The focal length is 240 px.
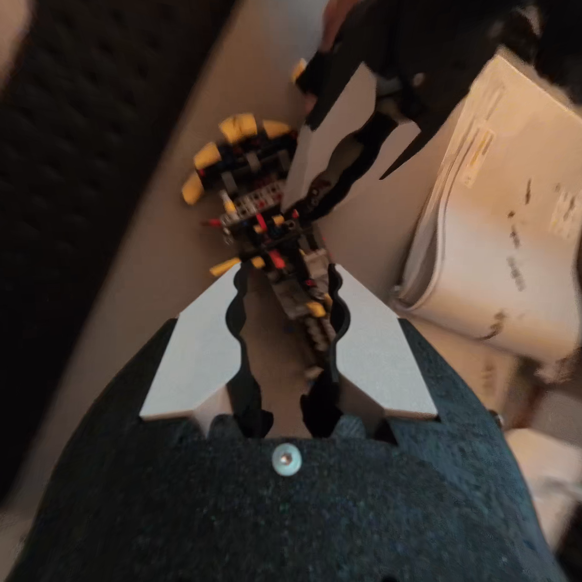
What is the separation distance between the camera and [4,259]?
17.3 cm

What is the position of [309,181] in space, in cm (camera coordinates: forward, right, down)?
(17.7, 1.4, -8.0)

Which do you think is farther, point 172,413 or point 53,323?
point 53,323

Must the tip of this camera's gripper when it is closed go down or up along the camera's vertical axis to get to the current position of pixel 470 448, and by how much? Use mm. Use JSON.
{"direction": "down", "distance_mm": 50}

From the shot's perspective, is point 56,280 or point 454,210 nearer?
point 56,280

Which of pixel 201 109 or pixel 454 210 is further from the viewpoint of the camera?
pixel 454 210

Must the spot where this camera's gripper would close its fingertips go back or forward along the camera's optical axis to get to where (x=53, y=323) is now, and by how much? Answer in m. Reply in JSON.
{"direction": "forward", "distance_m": 0.035}

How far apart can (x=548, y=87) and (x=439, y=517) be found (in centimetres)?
43.0

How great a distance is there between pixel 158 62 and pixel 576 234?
0.464 m

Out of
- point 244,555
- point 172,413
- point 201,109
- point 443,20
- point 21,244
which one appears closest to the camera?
point 244,555

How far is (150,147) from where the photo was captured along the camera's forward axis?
0.621ft

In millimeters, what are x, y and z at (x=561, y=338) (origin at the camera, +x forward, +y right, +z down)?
(252, 279, 49)

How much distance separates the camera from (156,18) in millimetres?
171

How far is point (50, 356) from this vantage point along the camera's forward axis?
0.192 metres

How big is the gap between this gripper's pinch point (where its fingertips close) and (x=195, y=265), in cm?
10.9

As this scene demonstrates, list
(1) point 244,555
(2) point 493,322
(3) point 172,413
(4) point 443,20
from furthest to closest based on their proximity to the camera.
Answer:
1. (2) point 493,322
2. (4) point 443,20
3. (3) point 172,413
4. (1) point 244,555

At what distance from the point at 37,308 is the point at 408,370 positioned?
250 millimetres

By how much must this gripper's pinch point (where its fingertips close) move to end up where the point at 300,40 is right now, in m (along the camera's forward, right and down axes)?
(0.059, 0.009, -0.202)

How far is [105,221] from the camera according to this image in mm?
187

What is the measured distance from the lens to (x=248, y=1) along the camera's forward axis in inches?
7.84

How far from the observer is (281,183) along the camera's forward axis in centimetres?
20.1

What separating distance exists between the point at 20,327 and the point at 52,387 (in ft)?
0.186

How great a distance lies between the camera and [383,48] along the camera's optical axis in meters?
0.130

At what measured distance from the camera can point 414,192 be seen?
0.831ft

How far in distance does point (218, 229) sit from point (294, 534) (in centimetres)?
21.3

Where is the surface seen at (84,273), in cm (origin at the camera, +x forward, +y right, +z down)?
(18.9, -16.0, -1.3)

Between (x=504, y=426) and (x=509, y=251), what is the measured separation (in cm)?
22.9
